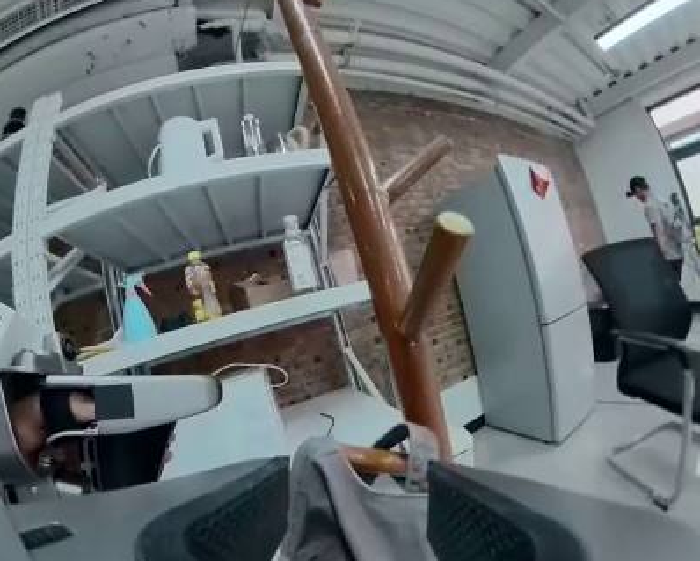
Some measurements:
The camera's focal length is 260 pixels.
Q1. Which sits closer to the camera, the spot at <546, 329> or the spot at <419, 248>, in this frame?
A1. The spot at <546, 329>, it seems.

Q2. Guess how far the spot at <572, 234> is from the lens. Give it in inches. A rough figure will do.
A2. Somewhere near 93 inches.

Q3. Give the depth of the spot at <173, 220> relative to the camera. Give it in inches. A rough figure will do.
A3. It's roughly 33 inches from the lens.

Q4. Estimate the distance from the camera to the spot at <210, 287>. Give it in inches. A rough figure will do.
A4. 27 inches, roughly.

